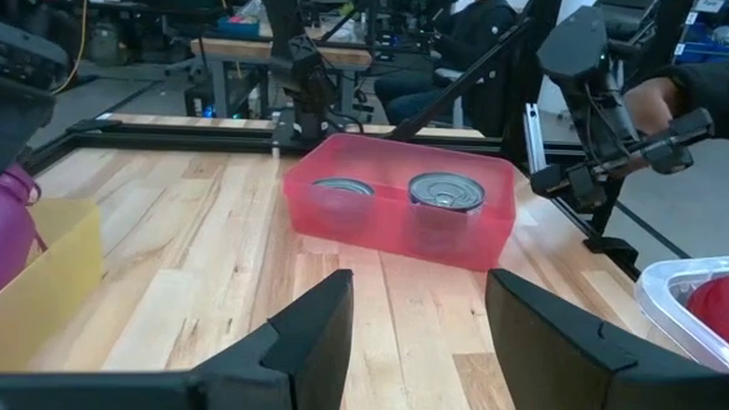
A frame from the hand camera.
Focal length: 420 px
| finger-to-can lid seen at column 441, row 190 gap | 35.6cm. |
| the yellow tray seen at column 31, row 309 fingertip range | 32.8cm. |
| required lateral move for the bottle | Left. |
